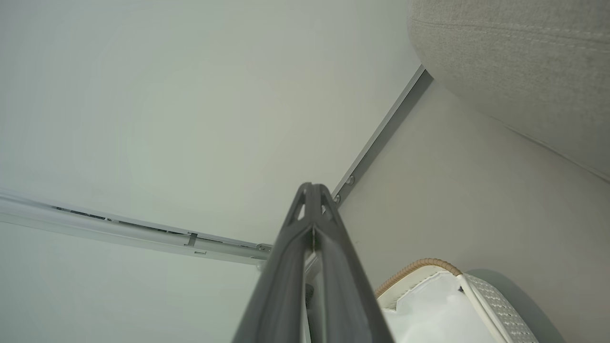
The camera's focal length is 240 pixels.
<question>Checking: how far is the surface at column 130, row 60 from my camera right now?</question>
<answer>Approximately 0.512 metres.</answer>
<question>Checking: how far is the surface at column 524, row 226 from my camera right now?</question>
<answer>Approximately 0.382 metres.</answer>
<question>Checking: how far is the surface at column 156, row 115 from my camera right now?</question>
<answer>Approximately 0.593 metres.</answer>
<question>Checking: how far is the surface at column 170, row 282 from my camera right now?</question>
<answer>Approximately 0.650 metres.</answer>
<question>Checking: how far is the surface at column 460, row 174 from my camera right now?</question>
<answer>Approximately 0.515 metres.</answer>
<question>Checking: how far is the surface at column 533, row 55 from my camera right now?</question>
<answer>Approximately 0.169 metres.</answer>
